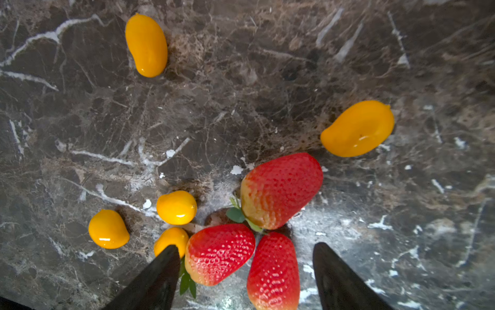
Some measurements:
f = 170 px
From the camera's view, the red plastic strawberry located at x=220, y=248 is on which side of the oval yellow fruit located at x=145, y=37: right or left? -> Right.
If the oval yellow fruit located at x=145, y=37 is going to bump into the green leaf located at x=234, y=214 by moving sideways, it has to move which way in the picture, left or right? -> Right.
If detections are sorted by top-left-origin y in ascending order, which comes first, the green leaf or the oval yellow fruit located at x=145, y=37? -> The oval yellow fruit.
